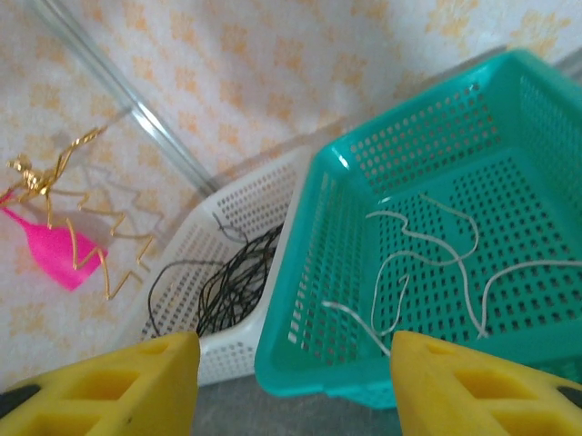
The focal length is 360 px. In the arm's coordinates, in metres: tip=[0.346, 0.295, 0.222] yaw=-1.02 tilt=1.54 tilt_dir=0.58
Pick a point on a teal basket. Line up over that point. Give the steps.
Teal basket: at (291, 299)
Going straight down, the gripper lands: below the image
Error right in the image ~ -0.074 m
Error up in the image ~ 0.160 m
Image right, in the arm's axes = (cos(yaw), sin(yaw)) = (cos(-1.02), sin(-1.02)) = (0.523, -0.852)
Image up, in the arm's axes = (-sin(yaw), cos(yaw)) = (0.852, 0.523)
Move = error right * image right + error up * image up = -0.074 * (0.523, -0.852) + 0.160 * (0.852, 0.523) = (0.098, 0.147) m
Target = tip + move = (0.346, 0.295) + (0.098, 0.147) = (0.444, 0.442) m
Length of the move = sqrt(0.098**2 + 0.147**2) = 0.177 m
Already lined up (within 0.02 m)? 0.177 >= 0.02, so no
